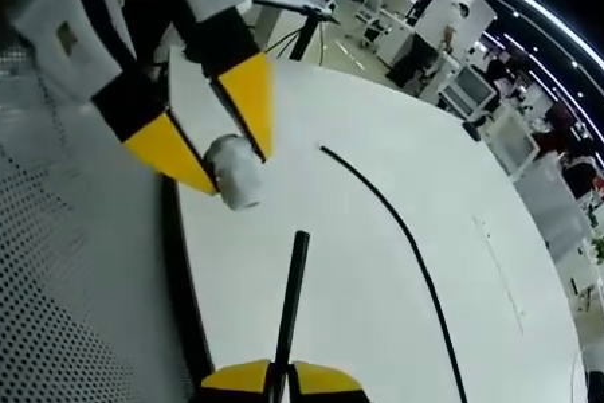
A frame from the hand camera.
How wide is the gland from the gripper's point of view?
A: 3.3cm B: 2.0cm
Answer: B
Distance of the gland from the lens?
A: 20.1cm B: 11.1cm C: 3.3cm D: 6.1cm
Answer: B
